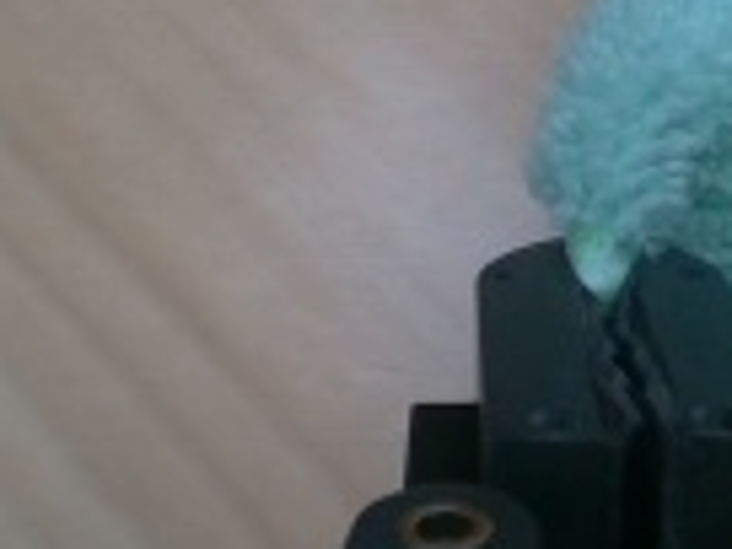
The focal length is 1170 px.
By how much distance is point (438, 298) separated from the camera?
0.151 meters

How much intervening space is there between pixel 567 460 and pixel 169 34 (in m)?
0.126

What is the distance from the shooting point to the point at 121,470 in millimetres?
150

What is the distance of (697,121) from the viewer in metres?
0.104

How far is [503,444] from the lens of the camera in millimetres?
76

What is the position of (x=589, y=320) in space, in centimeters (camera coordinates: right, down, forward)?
(1.8, 0.4, 9.3)

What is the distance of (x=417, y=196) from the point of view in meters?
0.159

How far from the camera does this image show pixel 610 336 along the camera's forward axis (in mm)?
94

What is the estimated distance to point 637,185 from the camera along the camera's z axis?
0.343 ft

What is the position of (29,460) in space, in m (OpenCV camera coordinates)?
(-0.042, 0.024, 0.154)

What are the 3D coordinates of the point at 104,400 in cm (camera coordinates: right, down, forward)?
(-3.3, 1.6, 15.5)

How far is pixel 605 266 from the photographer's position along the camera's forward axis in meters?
0.103

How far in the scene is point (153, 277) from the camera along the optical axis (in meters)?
0.163
